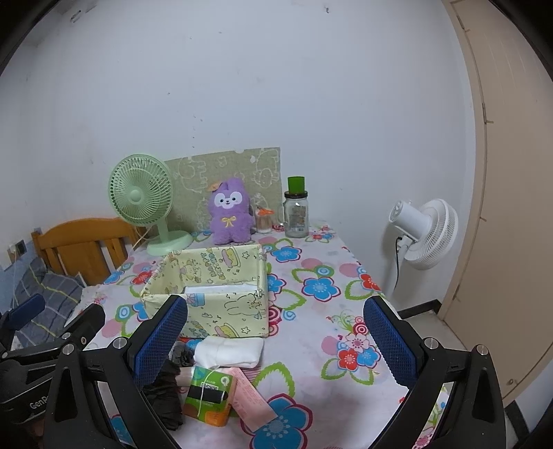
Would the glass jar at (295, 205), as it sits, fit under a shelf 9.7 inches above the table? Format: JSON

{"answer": true}

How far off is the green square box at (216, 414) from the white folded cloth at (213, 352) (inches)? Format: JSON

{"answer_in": 3.5}

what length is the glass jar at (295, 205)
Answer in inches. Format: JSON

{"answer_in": 5.5}

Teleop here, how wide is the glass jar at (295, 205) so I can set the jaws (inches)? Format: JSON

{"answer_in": 2.9}

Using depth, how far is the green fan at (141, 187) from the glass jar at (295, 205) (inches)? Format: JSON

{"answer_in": 17.7}

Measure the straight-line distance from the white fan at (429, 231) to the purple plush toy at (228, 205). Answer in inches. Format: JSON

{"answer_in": 27.9}

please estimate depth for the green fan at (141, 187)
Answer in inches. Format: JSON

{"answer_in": 19.0}

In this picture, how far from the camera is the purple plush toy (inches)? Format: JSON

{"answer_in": 25.6}

